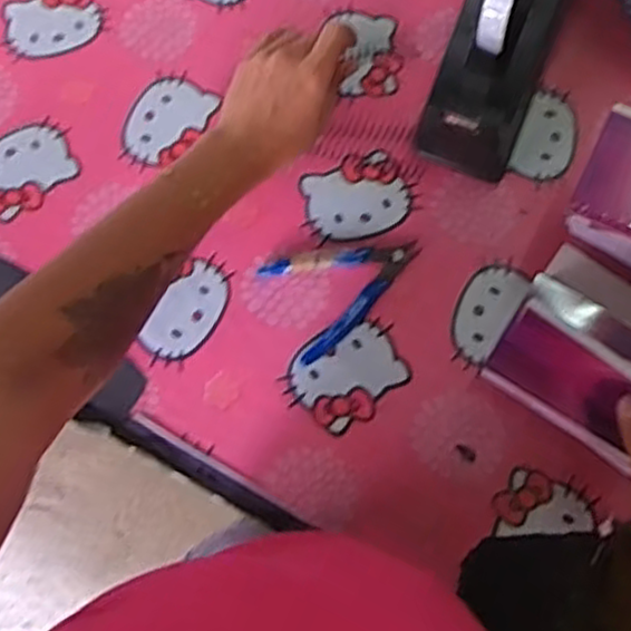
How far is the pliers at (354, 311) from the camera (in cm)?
61.0
